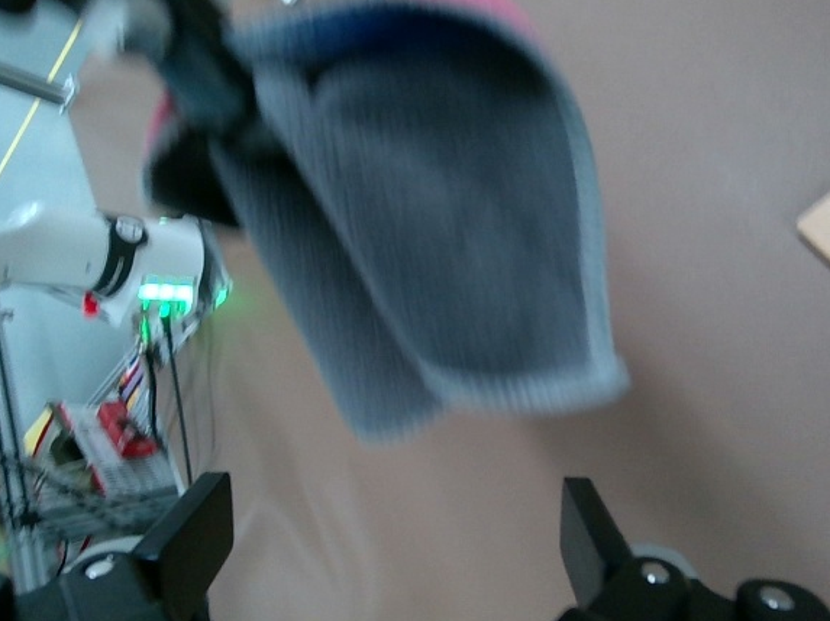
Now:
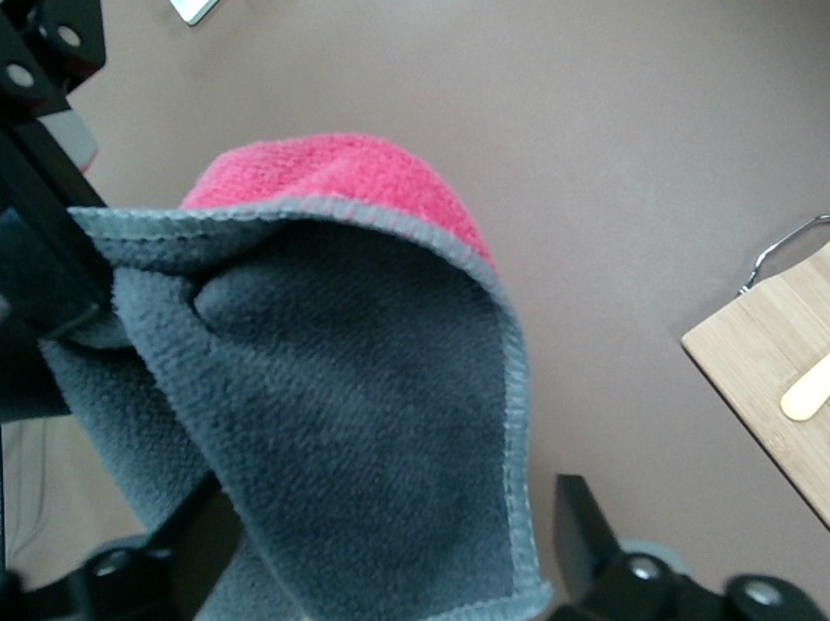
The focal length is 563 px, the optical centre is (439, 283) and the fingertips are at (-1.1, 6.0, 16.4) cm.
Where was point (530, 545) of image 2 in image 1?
[605, 327]
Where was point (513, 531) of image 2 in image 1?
[589, 314]
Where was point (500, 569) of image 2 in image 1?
[576, 344]
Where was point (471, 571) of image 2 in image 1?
[549, 342]
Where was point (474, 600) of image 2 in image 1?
[551, 364]
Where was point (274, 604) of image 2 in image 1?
[403, 391]
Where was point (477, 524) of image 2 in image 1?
[555, 305]
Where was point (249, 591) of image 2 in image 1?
[383, 374]
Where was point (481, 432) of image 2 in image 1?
[559, 220]
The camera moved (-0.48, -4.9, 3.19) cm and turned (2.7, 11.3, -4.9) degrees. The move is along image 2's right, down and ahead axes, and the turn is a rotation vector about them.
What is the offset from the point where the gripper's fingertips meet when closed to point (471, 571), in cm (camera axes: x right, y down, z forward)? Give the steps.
Same point in image 1: (549, 342)
Lens distortion: small
With the camera's turn undone = (549, 342) rotated by (-2.7, -11.3, 4.9) degrees = (431, 372)
Disparity in y = 372 - 571 = -199 px
Pixels from centre = 372 - 283 = 89 px
Depth = (focal length · move down - pixels from centre · move ahead) / disparity = (563 · (-4.9) - 89 · 3.19) / (-199) = (-2758.7 - 283.91) / (-199) = -3042.61 / (-199) = 15.3 cm
Right of the camera = (x - centre x) · depth / focal length = (471 - 439) · 15.3 / 563 = 0.9 cm
Down from the camera = (y - centre y) · depth / focal length = (571 - 283) · 15.3 / 563 = 7.8 cm
From the fingertips = (right, down, depth) - fingertips = (0.9, 7.8, 15.3) - (-1.1, 6.0, 16.4) = (2.0, 1.8, -1.1) cm
If I closed now, would that point be between the fingertips? no
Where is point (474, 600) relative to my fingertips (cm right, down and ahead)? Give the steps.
Same point in image 1: (551, 364)
Lens distortion: small
With the camera's turn undone = (551, 364) rotated by (-2.7, -11.3, 4.9) degrees = (431, 394)
Disparity in y = 394 - 600 = -206 px
Pixels from centre = 394 - 283 = 111 px
Depth = (focal length · move down - pixels from centre · move ahead) / disparity = (563 · (-4.9) - 111 · 3.19) / (-206) = (-2758.7 - 354.09) / (-206) = -3112.79 / (-206) = 15.1 cm
Right of the camera = (x - centre x) · depth / focal length = (474 - 439) · 15.1 / 563 = 0.9 cm
Down from the camera = (y - centre y) · depth / focal length = (600 - 283) · 15.1 / 563 = 8.5 cm
From the fingertips = (right, down, depth) - fingertips = (0.9, 8.5, 15.1) - (-1.1, 6.0, 16.4) = (2.0, 2.5, -1.3) cm
If I closed now, would that point be between the fingertips? no
